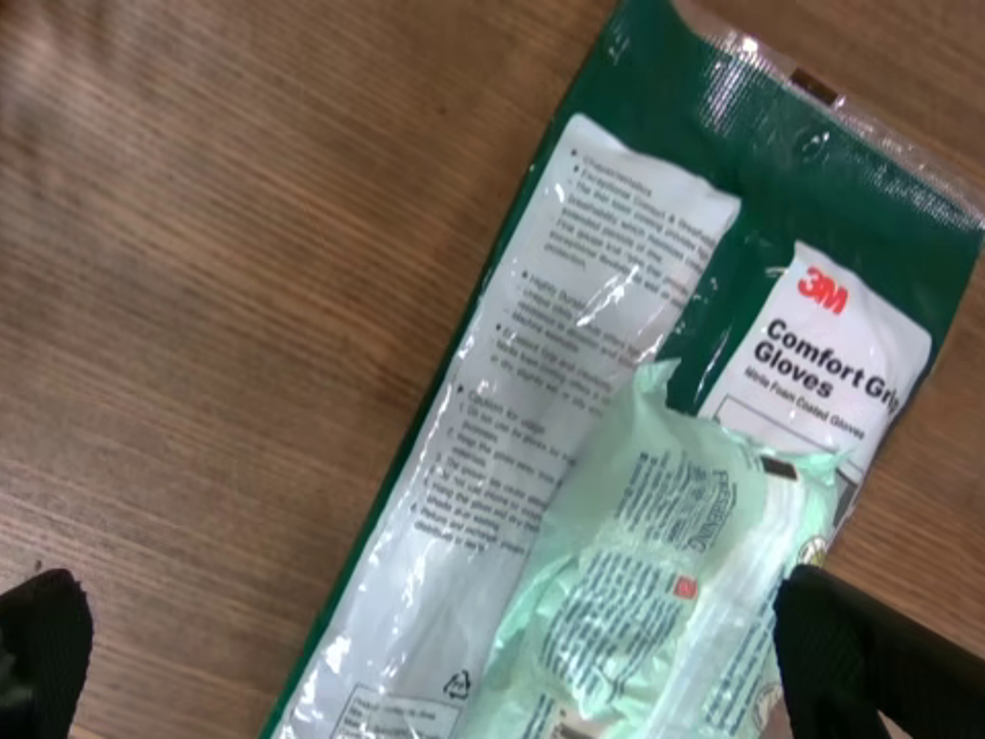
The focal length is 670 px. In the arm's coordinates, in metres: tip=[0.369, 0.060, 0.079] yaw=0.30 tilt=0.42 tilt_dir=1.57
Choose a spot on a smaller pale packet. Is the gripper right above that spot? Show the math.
Smaller pale packet: pixel (688, 514)
Going straight down, the gripper lands at: (391, 473)
Error right in the picture ≈ 0.065 m
Error up in the picture ≈ -0.001 m
Picture right, in the arm's axes = (cos(yaw), sin(yaw)) = (cos(0.30), sin(0.30)) = (0.955, 0.296)
Picture up, in the arm's axes = (-sin(yaw), cos(yaw)) = (-0.296, 0.955)
Move = error right × picture right + error up × picture up = 0.065 × (0.955, 0.296) + (-0.001) × (-0.296, 0.955) = (0.062, 0.018) m
Goal = tip + move = (0.369, 0.060) + (0.062, 0.018) = (0.431, 0.078) m
Length of the move = √(0.062² + 0.018²) = 0.065 m
Lined up (within 0.02 m)? 0.065 ≥ 0.02, so no
